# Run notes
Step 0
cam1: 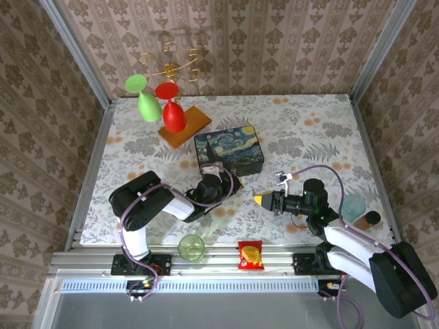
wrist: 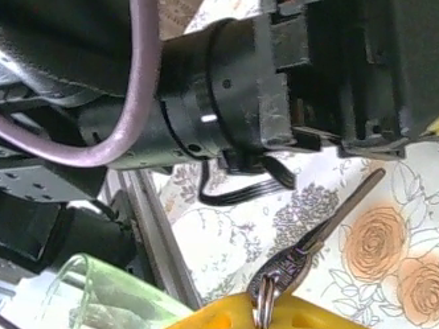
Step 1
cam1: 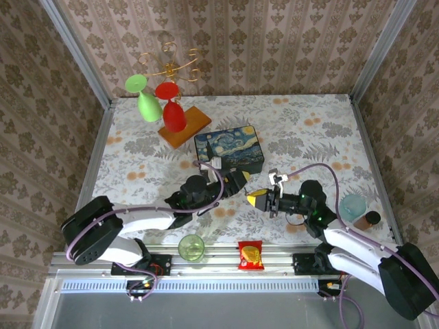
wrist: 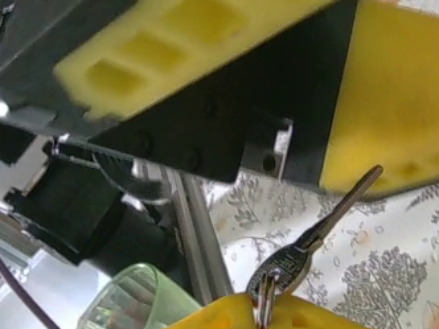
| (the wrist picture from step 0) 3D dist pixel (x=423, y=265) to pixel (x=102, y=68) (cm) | 15.8 |
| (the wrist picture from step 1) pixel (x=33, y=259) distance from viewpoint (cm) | 74.7 |
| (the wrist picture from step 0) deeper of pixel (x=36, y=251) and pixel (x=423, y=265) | pixel (x=36, y=251) |
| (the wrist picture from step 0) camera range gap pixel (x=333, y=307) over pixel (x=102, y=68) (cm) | 7.8 |
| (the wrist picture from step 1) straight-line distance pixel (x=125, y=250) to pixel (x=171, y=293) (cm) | 17.0 |
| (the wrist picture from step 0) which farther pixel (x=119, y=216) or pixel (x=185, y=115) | pixel (x=119, y=216) |
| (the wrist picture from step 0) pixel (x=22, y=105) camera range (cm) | 21.3 |
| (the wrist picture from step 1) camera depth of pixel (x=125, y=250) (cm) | 46.1 |
